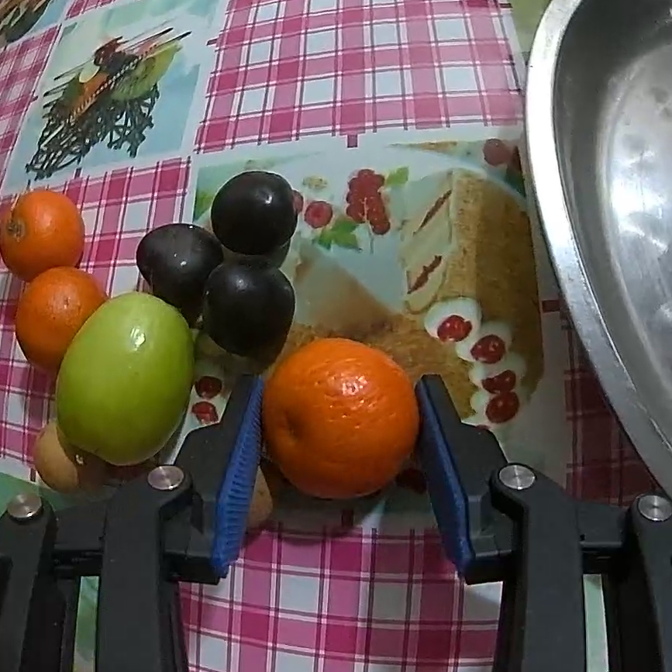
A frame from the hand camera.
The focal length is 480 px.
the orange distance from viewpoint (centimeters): 9.6
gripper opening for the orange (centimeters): 3.6
